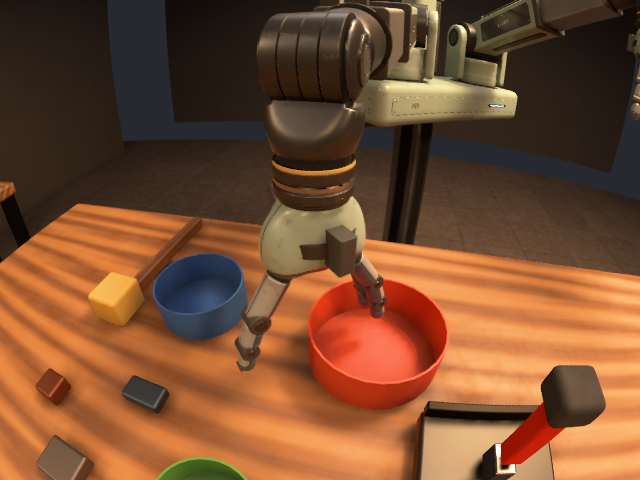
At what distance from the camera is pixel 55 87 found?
7.624ft

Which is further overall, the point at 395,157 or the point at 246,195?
the point at 246,195

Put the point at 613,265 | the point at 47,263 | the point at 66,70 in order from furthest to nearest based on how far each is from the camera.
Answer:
the point at 66,70 → the point at 613,265 → the point at 47,263

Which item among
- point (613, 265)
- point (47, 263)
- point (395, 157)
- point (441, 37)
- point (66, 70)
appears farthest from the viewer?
point (441, 37)

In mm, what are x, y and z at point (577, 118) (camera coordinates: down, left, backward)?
(-1738, -3684, -3435)

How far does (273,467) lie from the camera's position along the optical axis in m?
0.24

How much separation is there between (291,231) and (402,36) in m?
0.32

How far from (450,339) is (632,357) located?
313 millimetres

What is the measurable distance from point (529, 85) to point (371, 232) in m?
3.52

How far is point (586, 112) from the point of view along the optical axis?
3.34m

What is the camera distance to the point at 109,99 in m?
3.14

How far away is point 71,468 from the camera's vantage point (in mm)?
190

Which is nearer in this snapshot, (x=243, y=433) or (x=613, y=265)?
(x=243, y=433)

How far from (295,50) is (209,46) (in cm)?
510.1

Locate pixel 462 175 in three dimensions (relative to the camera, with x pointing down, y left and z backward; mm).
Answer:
(-626, -1384, -2931)

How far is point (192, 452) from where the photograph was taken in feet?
0.82

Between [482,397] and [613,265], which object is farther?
[613,265]

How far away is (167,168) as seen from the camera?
3.02m

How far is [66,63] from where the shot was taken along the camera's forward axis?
235.8 centimetres

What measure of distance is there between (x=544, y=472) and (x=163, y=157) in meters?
3.88

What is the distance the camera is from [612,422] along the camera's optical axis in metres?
0.23

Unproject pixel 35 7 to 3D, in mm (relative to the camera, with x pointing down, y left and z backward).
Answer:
(-2240, 2740, -1700)

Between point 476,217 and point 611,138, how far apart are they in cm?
370.5
